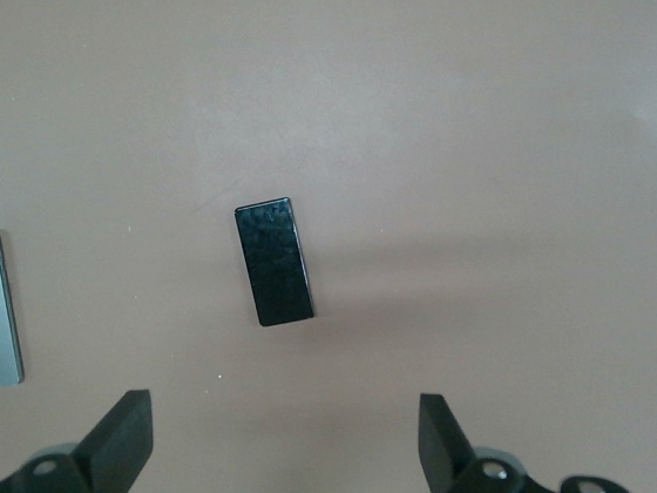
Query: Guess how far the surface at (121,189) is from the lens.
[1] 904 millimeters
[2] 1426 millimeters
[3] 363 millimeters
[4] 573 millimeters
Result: 4
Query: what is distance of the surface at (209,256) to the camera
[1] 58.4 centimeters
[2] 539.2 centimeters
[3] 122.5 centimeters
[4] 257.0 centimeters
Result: 1
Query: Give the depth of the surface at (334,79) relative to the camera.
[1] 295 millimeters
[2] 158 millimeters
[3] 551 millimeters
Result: 3
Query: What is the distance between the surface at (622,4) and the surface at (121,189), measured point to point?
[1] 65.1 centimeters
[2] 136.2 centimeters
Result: 1
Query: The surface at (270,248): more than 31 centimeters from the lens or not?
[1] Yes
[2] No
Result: 1
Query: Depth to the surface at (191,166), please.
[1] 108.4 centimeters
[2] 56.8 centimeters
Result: 2
